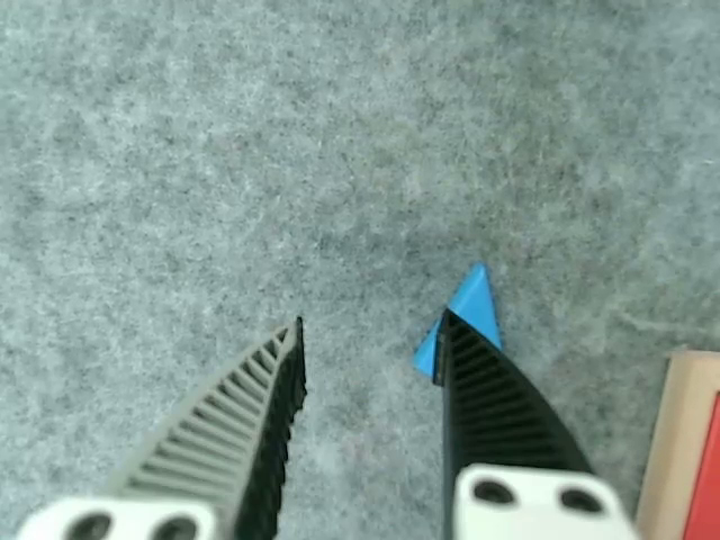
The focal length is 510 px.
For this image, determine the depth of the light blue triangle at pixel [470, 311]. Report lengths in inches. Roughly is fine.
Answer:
5
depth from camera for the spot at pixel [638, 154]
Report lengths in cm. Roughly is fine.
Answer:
14
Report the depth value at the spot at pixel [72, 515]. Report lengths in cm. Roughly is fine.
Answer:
7
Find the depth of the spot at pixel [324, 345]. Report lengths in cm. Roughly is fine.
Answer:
14
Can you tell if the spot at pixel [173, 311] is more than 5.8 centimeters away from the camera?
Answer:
Yes
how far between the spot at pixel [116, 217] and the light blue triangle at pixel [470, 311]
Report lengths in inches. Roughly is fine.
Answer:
4
